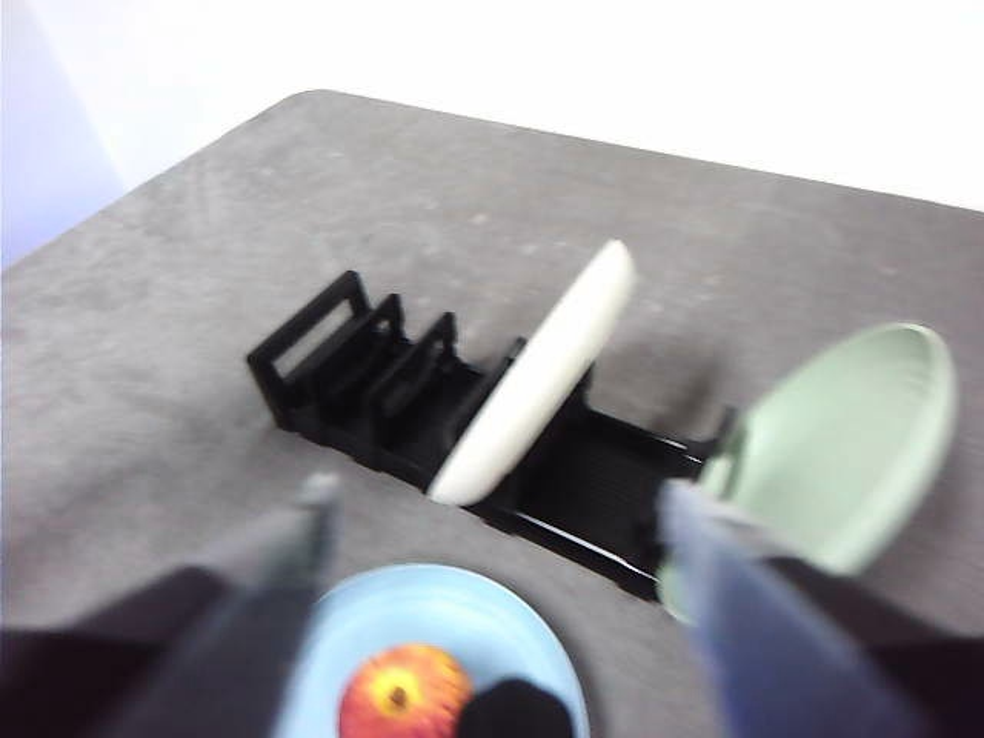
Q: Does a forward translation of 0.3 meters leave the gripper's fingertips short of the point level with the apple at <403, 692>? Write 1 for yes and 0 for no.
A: 0
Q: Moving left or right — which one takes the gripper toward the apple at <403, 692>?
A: left
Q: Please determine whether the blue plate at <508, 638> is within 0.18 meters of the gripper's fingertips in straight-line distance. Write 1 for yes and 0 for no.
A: 0
